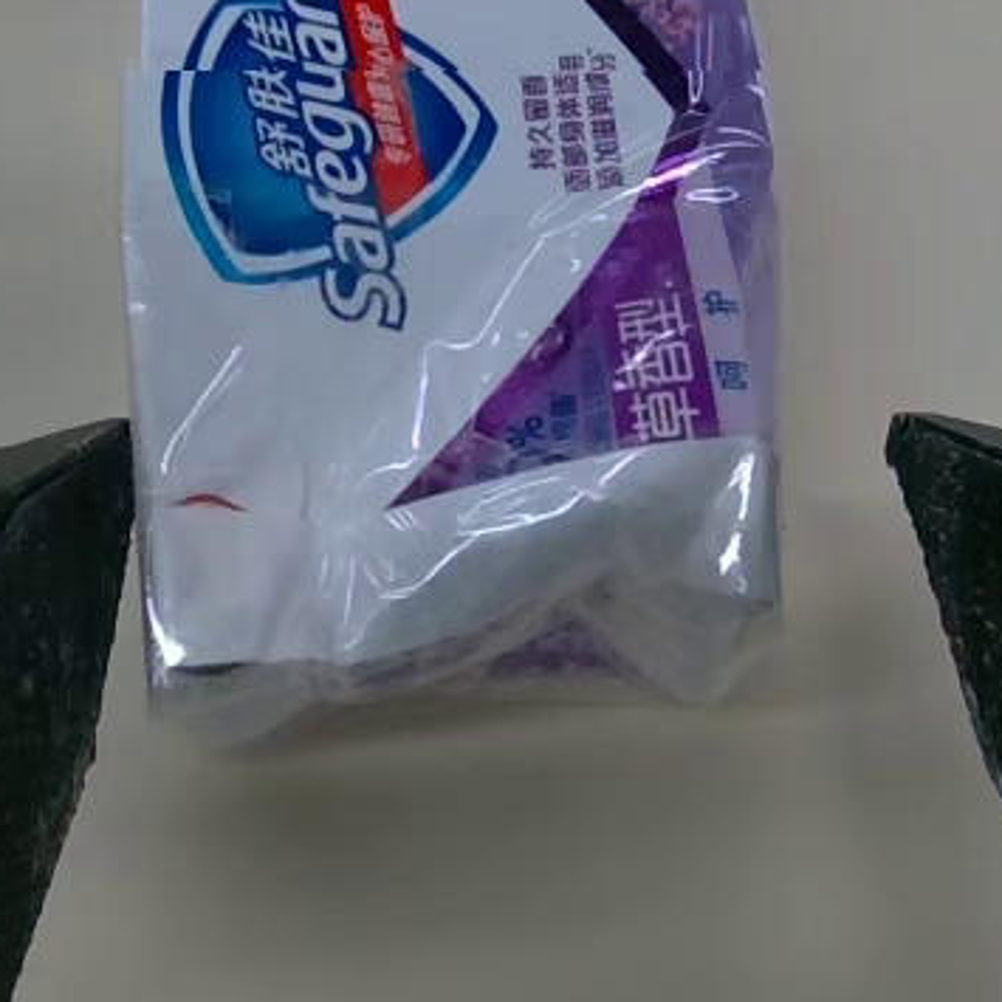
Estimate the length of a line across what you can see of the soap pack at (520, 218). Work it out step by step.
Real size: about 5.8 cm
Edge pixels: (125, 222), (774, 217)
Apparent size = sqrt((774 - 125)^2 + (222 - 217)^2) = 649 px
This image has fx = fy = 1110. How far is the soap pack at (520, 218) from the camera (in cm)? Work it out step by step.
Distance from the camera = focal length * real size / apparent size = 1110 * 5.8 / 649 = 9.9 cm
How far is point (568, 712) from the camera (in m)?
0.100
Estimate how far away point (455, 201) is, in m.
0.100
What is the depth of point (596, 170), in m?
0.102
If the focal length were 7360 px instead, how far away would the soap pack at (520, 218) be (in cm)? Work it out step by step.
Distance from the camera = focal length * real size / apparent size = 7360 * 5.8 / 649 = 65.8 cm
